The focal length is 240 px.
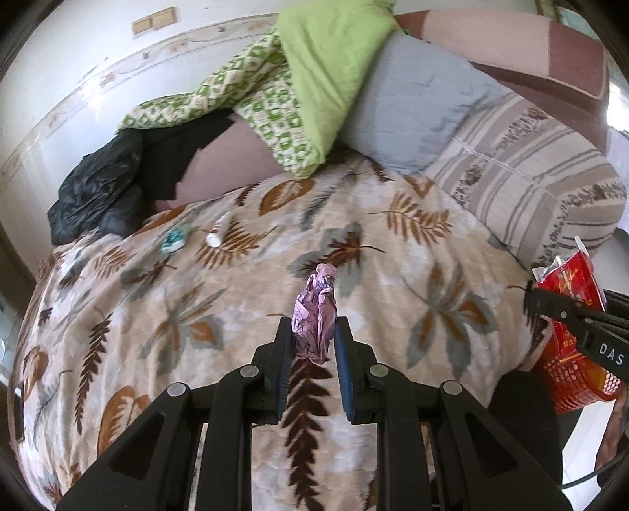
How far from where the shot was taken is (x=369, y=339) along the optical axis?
0.249 metres

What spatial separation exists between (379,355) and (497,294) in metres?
0.196

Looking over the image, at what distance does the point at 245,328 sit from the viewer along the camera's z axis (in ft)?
0.948

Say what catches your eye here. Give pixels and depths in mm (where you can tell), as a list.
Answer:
- teal wrapper (175, 238): 433 mm
- crumpled pink wrapper (317, 311): 107 mm
- striped pillow (523, 181)
- black plastic bag (98, 193)
- grey quilt (413, 102): 436 mm
- small white tube (218, 234): 420 mm

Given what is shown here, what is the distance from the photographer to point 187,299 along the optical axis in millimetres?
337

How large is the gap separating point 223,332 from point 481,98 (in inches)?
26.73

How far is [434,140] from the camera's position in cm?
47.1

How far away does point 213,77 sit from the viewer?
0.481m

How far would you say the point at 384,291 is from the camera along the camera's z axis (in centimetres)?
30.1

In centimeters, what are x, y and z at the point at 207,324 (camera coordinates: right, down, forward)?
(-14.5, 8.6, 30.2)

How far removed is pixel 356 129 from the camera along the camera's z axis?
552mm

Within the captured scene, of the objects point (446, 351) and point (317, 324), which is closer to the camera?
point (317, 324)

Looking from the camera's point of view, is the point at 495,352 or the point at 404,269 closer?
the point at 495,352

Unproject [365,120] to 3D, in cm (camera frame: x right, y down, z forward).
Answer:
(13.0, -35.6, 52.3)

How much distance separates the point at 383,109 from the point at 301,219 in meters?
0.347

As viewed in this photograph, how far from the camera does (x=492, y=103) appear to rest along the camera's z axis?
35.2 cm

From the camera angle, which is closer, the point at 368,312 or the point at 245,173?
the point at 368,312

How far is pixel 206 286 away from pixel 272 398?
33.0cm
